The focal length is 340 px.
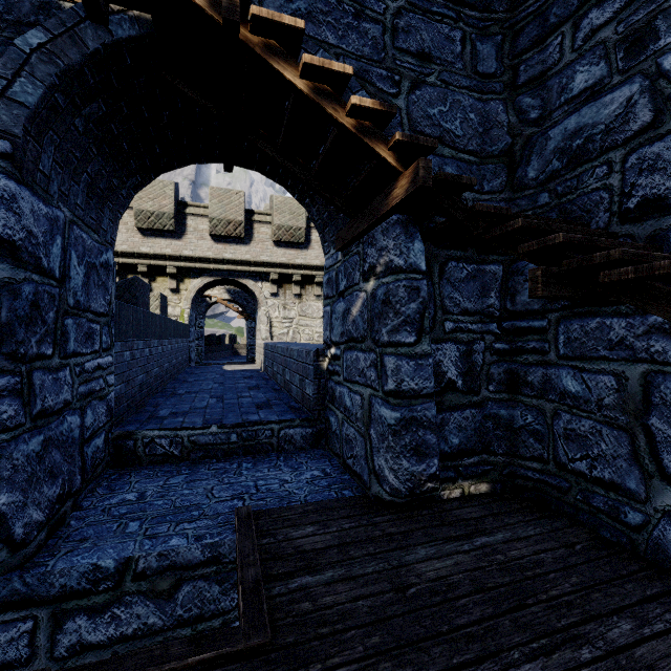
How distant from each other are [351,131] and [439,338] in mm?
2059

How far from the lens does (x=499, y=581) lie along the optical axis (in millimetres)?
2289

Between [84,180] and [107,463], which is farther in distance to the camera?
[107,463]

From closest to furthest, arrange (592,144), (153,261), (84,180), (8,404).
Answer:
(8,404) < (592,144) < (84,180) < (153,261)

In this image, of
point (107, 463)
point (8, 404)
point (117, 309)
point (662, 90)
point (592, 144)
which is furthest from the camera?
point (117, 309)

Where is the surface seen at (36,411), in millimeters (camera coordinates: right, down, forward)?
(-2258, 573, 2531)

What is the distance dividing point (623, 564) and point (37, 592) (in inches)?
167

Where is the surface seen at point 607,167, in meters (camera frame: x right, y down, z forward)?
(2.28, -1.41, 2.81)

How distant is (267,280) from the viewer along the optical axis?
14.7m

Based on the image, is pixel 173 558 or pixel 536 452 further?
pixel 536 452

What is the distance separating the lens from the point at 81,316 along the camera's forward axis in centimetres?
331

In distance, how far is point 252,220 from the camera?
1397 cm

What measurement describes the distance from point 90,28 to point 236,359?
2474 cm

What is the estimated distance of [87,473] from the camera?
3486mm

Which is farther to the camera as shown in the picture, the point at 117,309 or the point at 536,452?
the point at 117,309

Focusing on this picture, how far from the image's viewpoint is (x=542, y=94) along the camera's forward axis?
339 centimetres

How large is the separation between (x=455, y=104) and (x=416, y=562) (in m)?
4.30

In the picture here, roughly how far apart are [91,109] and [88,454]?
3266 millimetres

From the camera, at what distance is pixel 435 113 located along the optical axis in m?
3.45

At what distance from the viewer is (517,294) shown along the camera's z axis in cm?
356

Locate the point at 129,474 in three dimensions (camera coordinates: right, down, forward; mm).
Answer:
(-2483, 1674, 4043)

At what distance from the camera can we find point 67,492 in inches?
120

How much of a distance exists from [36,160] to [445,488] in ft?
14.8
